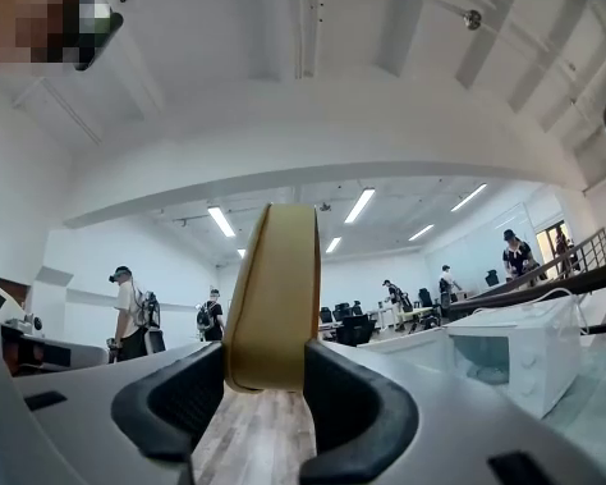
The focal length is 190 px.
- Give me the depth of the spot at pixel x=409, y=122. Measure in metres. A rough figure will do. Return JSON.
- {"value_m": 1.68}
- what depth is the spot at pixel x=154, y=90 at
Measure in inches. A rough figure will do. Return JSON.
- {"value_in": 52}
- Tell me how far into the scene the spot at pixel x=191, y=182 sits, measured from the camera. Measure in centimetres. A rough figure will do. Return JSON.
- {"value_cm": 128}
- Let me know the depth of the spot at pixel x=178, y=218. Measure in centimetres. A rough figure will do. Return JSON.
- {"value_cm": 336}
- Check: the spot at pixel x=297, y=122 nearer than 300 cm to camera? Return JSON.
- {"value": true}
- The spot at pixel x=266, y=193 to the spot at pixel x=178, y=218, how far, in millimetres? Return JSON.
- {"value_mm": 1886}
